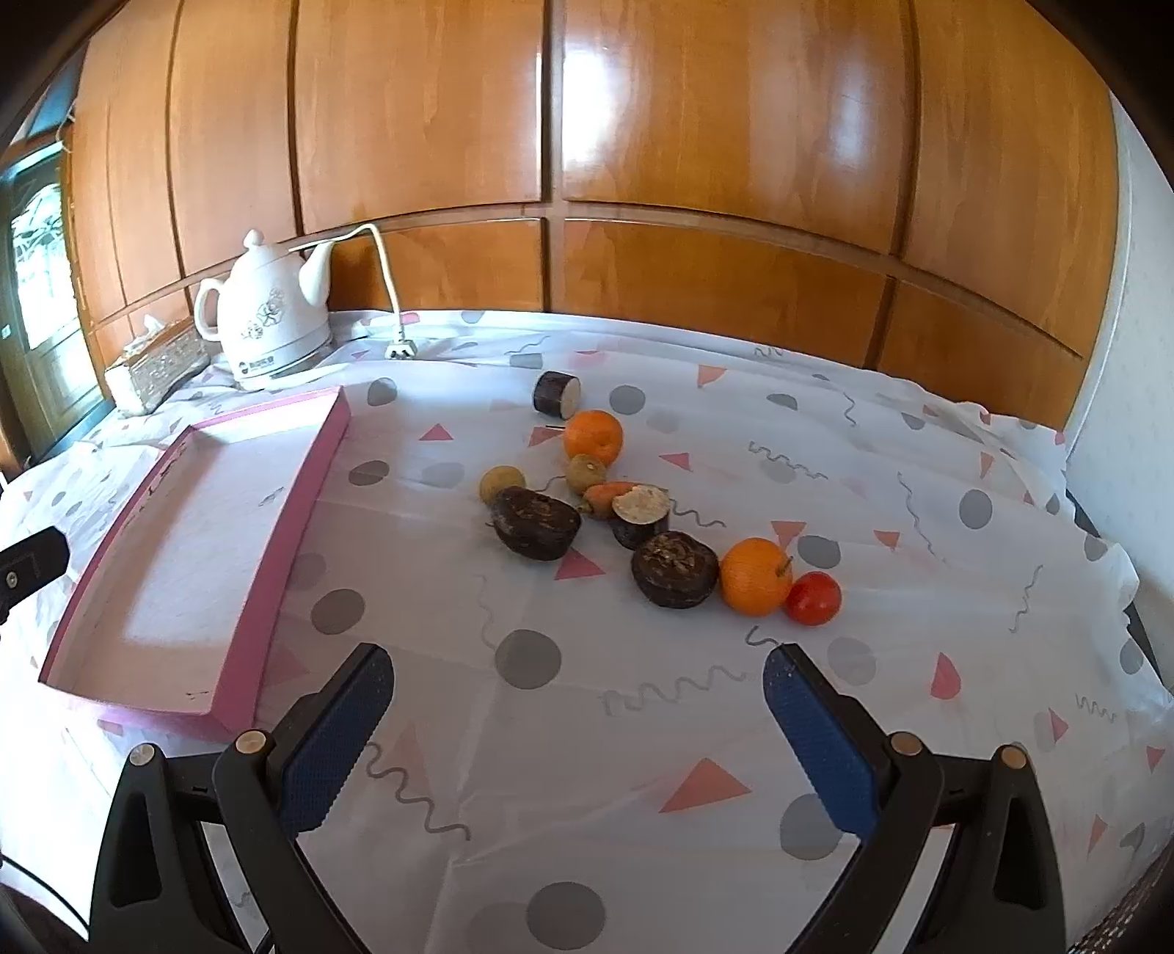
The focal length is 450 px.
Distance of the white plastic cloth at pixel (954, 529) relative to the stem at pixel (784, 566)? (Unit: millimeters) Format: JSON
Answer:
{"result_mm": 191}
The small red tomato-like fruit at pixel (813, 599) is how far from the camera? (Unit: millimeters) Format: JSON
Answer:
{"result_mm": 198}
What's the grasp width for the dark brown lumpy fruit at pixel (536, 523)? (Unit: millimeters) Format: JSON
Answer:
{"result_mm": 49}
